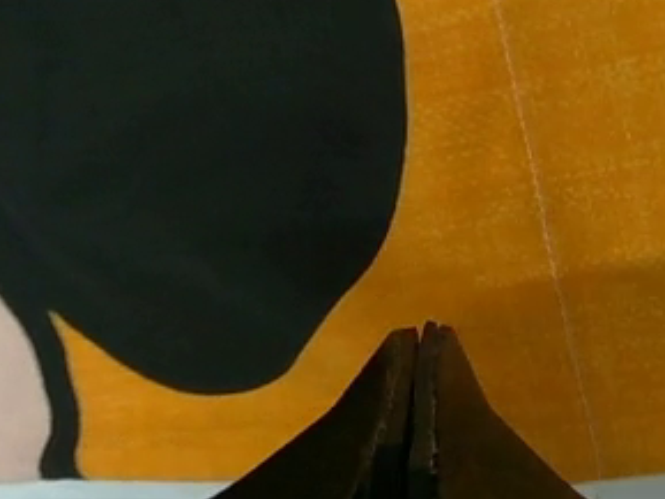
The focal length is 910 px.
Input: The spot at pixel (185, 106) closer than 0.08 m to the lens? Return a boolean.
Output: false
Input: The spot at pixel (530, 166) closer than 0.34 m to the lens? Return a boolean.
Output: true
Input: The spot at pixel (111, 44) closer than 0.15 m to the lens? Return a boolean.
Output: false
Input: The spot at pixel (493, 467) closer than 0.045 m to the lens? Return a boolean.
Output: false
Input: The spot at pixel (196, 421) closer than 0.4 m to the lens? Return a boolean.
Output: true
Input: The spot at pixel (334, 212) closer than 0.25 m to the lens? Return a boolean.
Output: true
